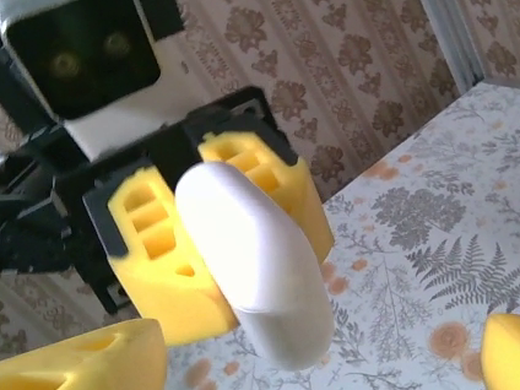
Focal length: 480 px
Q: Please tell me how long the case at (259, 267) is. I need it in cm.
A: 5.8 cm
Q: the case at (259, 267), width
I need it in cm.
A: 2.3 cm
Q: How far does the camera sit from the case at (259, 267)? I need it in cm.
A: 10.6 cm
